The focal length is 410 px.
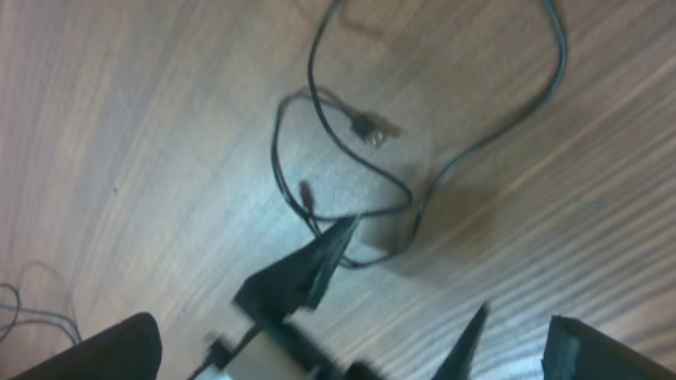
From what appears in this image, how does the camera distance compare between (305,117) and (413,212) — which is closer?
(413,212)

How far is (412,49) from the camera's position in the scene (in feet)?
0.857

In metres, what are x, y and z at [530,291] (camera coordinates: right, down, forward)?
(0.131, 0.069, 0.270)

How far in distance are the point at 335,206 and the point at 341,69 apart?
0.348 ft

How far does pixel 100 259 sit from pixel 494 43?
528 millimetres

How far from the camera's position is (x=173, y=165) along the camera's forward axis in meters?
0.410

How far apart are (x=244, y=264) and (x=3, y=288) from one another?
0.587 meters

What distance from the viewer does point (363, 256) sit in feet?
1.080

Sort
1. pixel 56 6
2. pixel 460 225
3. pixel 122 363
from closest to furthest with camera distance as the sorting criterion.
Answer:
pixel 122 363 < pixel 460 225 < pixel 56 6

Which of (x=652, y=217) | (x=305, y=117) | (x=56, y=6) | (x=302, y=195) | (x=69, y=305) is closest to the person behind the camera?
(x=652, y=217)

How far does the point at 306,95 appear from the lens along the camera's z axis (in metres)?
0.311

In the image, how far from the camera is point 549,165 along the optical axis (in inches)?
9.47

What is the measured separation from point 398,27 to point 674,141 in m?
0.170

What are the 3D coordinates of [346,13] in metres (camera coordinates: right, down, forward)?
(0.006, -0.120, 0.276)

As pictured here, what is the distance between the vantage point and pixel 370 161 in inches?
11.82

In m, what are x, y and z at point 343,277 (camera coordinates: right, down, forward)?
(0.005, 0.074, 0.347)

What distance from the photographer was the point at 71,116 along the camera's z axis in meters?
0.471

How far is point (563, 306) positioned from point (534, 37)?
172 mm

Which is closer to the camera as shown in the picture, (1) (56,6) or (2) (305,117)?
(2) (305,117)

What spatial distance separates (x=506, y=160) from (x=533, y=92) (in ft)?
0.144

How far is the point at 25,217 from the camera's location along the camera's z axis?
603 mm

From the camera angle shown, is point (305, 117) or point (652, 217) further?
point (305, 117)

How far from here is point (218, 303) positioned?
44.2cm
